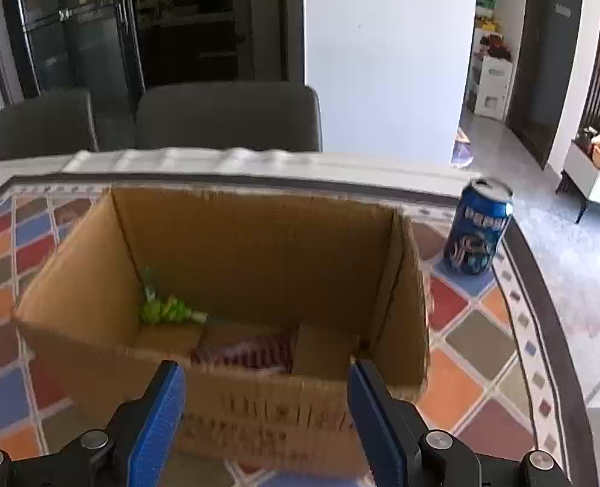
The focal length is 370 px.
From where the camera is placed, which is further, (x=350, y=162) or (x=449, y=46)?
(x=449, y=46)

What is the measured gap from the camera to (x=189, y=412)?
18.0 centimetres

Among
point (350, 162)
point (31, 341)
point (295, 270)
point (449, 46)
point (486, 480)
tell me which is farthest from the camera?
point (449, 46)

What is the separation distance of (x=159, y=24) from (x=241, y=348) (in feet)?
11.193

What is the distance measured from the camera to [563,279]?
4.712 feet

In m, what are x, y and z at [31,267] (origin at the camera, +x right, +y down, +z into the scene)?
(-0.360, 0.027, 0.405)

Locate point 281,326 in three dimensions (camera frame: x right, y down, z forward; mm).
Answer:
(-16, 77, 338)

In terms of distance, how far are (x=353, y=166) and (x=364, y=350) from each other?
369 millimetres

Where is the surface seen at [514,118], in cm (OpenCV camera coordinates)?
(193.9, -114.4, 280.6)

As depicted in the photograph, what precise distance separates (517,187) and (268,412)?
239.5cm

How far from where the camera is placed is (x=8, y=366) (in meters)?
0.288

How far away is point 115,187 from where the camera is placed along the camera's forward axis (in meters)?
0.268

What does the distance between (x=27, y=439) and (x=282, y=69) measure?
1.397 meters

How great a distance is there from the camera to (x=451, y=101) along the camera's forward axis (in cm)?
122.3

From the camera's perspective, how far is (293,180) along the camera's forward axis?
0.568m

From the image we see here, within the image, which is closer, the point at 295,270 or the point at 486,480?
the point at 486,480

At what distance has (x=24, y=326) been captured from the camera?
6.25 inches

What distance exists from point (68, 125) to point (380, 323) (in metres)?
0.852

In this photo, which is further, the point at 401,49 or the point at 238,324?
the point at 401,49

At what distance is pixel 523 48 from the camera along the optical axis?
2.426m

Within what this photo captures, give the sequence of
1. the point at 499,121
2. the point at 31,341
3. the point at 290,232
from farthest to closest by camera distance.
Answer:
the point at 499,121 → the point at 290,232 → the point at 31,341

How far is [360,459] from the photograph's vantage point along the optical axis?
0.630 ft

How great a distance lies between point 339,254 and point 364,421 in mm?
189
